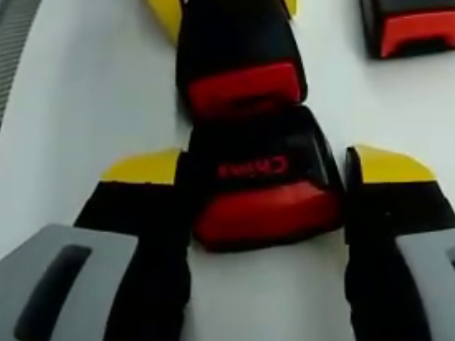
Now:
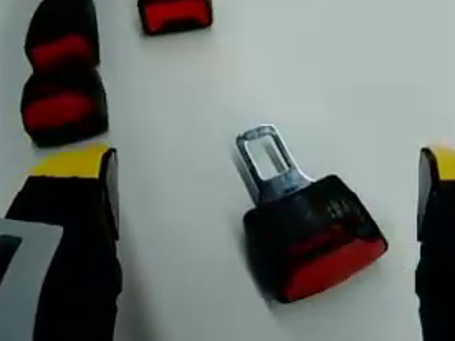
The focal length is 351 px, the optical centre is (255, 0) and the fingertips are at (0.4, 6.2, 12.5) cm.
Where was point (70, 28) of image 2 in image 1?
[260, 52]
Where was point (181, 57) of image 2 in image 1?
[426, 92]
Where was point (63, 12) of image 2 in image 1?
[238, 21]
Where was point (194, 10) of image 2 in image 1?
[453, 27]
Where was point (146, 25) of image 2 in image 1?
[375, 46]
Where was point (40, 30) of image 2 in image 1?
[202, 55]
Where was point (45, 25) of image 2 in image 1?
[209, 45]
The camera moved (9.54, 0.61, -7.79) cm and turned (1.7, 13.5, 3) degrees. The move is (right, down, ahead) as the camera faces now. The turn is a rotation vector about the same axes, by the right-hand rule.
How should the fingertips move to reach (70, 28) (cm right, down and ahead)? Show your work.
In image 1: (260, 52)
Lens distortion: too large to triangulate
Depth by eye ≈ 21.0 cm
Right of the camera ≈ -12.3 cm
Down from the camera ≈ 1.9 cm
From the fingertips = (right, down, depth) − fingertips = (-12.3, 1.9, 21.0) − (0.4, 6.2, 12.5) = (-12.7, -4.3, 8.5) cm
Is that point where the fingertips would close? no
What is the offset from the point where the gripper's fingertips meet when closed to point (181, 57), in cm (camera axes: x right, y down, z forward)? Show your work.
In image 1: (426, 92)
Lens distortion: too large to triangulate
Depth by eye ≈ 22.7 cm
Right of the camera = (x − centre x) × depth / focal length = (181 − 255) × 22.7 / 351 = -4.8 cm
Down from the camera = (y − centre y) × depth / focal length = (57 − 0) × 22.7 / 351 = 3.7 cm
From the fingertips = (right, down, depth) − fingertips = (-4.8, 3.7, 22.7) − (0.4, 6.2, 12.5) = (-5.2, -2.5, 10.2) cm
Is that point where the fingertips would close? no
